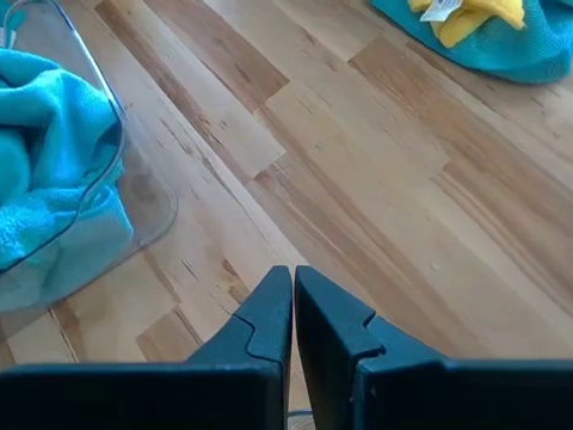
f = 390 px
Question: Is the distance from the camera to the spot at pixel <525, 90> smaller than the distance from the camera to the spot at pixel <566, 411>?
Answer: nope

Question: How far apart, point to point, are the spot at pixel <112, 201> and the spot at pixel <566, 411>? No need to be exact.
Answer: 256mm

Question: The spot at pixel <387, 240> is how far from the spot at pixel <457, 268>? No need to be exact.
Answer: 47mm

Question: How far away does the spot at pixel <457, 268> sit from the point where this was shot? No need to be exact.
Answer: 260mm

Question: How far back from the lens is the spot at pixel <387, 240>? No need to be exact.
Answer: 272mm

